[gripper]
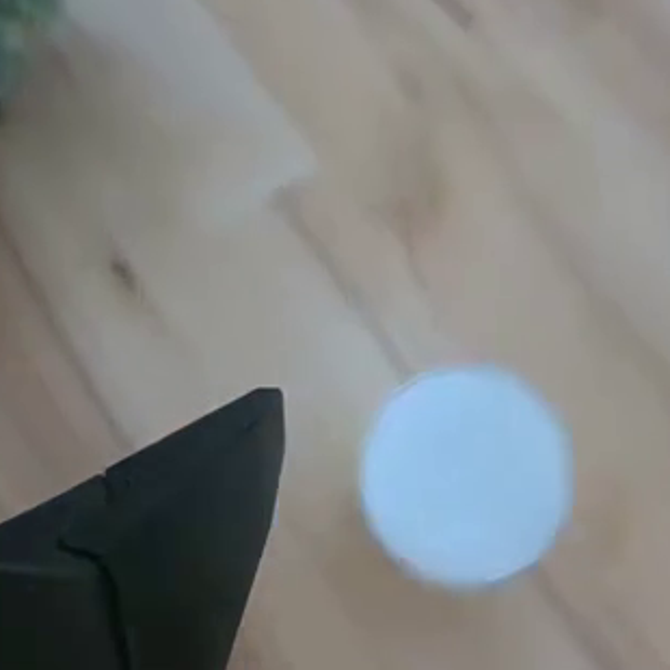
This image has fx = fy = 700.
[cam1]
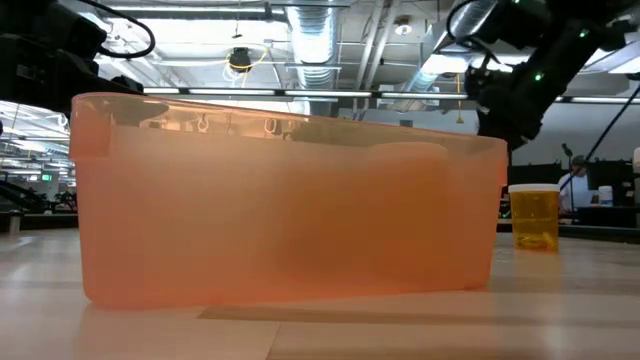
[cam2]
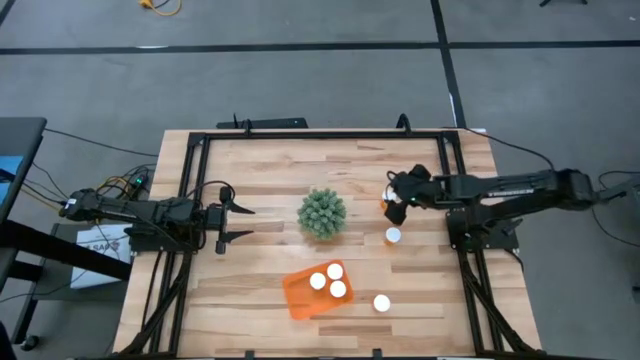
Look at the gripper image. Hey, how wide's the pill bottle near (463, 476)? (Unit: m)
0.044
